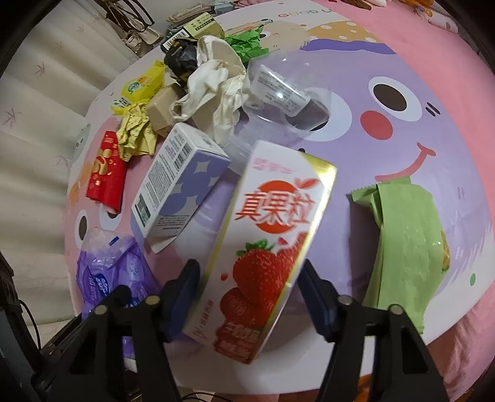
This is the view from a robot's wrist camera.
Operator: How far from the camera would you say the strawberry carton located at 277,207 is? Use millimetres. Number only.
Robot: 99
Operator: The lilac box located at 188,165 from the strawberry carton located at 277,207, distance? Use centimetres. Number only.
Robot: 5.8
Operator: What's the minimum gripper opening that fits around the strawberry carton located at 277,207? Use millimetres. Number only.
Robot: 48
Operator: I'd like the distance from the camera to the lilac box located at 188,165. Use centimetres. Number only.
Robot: 10.8
